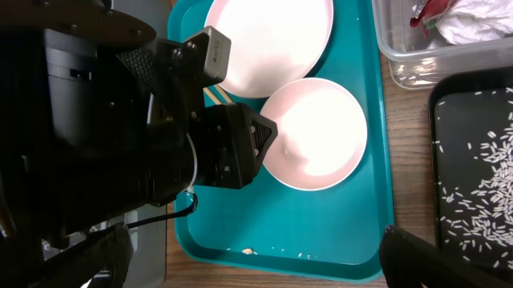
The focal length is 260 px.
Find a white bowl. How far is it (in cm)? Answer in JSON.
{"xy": [314, 155], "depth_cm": 31.4}
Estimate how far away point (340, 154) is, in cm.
29.9
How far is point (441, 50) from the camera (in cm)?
18.4
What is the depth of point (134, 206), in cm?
15.8
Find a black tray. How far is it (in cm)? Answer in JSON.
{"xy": [473, 114], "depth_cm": 24.9}
